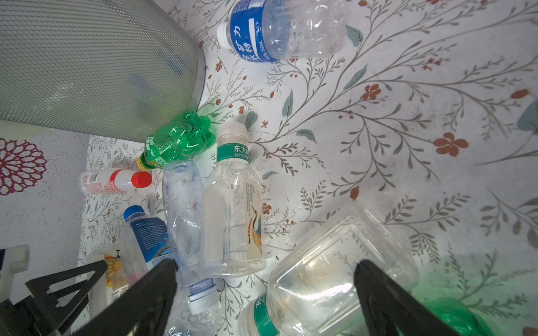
The gripper's remaining advance to be level with the blue cap near (135, 209) is 20cm.
The gripper's remaining advance to be level with the green bottle near (183, 138) is 19cm.
From the hand's current position, the red cap near (141, 180) is to the left.
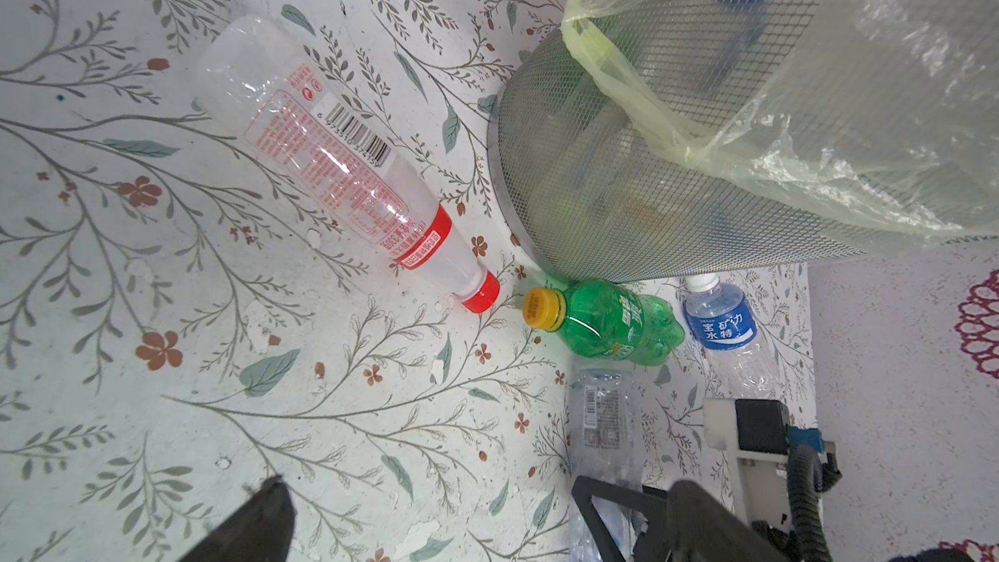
The gripper's remaining advance to be level with the green bottle near (611, 323) is 20cm.
The gripper's remaining advance to be level with the white bottle near (260, 89) is 14cm.
From the hand's current position, the white bottle near (260, 89) is to the left.
